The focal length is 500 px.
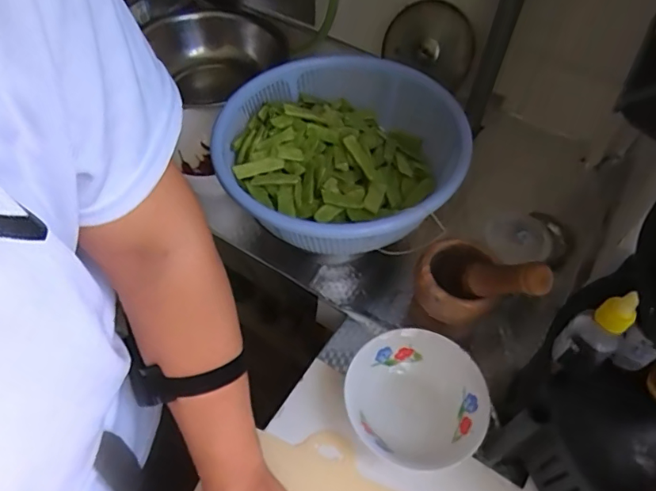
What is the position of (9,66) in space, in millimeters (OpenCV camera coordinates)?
(-138, -77, 215)

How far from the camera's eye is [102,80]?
263mm

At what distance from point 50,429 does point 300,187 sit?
37.4 centimetres

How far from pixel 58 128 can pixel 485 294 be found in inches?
17.75

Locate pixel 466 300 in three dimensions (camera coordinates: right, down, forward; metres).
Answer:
(0.153, 0.061, 0.549)

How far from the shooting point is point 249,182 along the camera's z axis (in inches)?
24.06

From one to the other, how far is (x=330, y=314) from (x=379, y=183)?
0.19m

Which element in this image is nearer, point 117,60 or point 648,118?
point 117,60

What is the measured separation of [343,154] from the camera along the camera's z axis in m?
0.64

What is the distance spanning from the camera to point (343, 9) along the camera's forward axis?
34.75 inches

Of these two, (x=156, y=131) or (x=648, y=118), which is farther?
(x=648, y=118)

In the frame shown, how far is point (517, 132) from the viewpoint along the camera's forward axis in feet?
2.93

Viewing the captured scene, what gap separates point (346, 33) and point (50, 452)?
825 millimetres

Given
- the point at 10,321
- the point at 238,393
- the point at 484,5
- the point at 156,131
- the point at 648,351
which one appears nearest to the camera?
the point at 10,321

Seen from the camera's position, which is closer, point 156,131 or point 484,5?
point 156,131

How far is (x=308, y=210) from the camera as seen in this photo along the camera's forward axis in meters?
0.60

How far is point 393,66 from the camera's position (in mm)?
647

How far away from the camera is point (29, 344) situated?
0.838ft

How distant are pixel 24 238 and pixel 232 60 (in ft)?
2.49

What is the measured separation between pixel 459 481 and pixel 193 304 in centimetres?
38.0

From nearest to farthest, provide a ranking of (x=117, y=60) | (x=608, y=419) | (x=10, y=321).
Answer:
(x=10, y=321) < (x=117, y=60) < (x=608, y=419)

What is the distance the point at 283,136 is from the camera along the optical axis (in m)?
0.64

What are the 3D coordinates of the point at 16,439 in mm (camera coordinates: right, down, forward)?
(-177, 111, 282)
